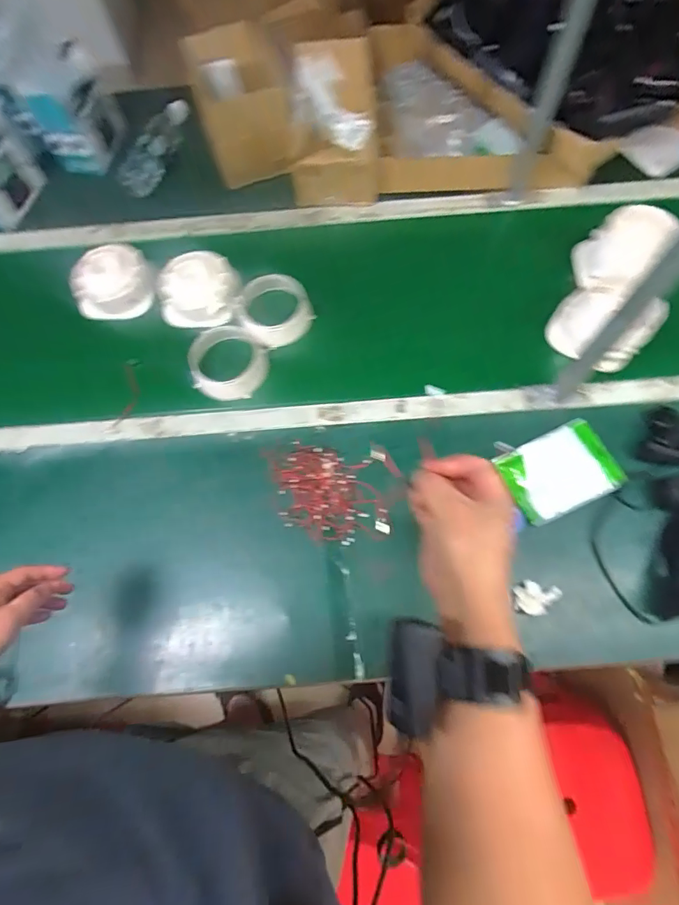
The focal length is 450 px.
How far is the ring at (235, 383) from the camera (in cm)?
78.5
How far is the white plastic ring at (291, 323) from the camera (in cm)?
82.4
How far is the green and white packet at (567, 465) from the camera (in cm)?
73.5
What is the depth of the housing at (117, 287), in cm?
84.1
